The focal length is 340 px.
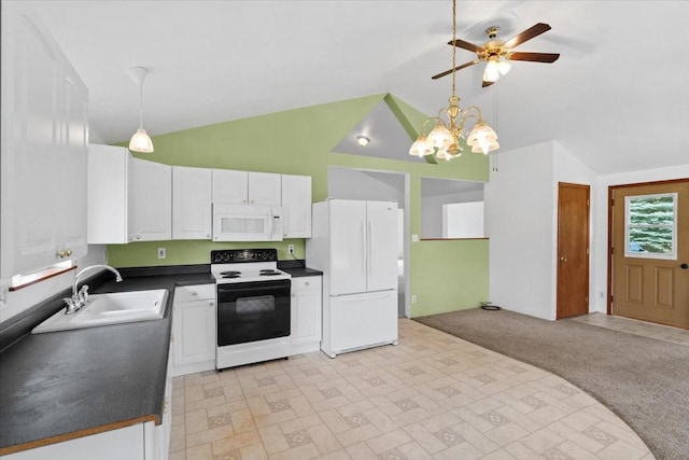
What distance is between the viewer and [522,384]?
3.00 m

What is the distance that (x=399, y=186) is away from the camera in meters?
8.88

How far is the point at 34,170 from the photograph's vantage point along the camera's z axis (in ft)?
3.34

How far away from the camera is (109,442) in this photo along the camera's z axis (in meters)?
1.00

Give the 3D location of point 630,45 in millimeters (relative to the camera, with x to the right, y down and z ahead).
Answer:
(2595, -1671, 3045)

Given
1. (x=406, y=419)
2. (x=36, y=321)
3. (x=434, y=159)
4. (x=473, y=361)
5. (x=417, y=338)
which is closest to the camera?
(x=36, y=321)

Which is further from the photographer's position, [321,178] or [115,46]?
[321,178]

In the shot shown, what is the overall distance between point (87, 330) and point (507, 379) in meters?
3.26

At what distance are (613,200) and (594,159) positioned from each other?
2.62 feet

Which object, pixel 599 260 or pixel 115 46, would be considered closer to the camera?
pixel 115 46

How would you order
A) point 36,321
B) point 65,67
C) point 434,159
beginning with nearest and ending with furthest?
point 65,67 → point 36,321 → point 434,159

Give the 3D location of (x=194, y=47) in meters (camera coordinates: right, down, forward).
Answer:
(-0.92, -1.12, 2.06)

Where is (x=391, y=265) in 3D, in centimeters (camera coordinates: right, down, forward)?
(56, 42, 399)

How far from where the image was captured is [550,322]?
15.8 feet

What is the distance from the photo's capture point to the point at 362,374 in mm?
3225

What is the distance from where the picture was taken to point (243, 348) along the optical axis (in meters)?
3.31

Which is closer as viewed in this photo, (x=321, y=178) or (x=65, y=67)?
(x=65, y=67)

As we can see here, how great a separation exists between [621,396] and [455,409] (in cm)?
143

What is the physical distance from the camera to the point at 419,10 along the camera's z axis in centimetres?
257

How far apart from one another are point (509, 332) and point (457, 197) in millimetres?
5323

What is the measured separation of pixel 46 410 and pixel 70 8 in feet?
5.10

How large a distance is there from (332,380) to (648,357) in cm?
341

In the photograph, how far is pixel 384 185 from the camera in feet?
29.5
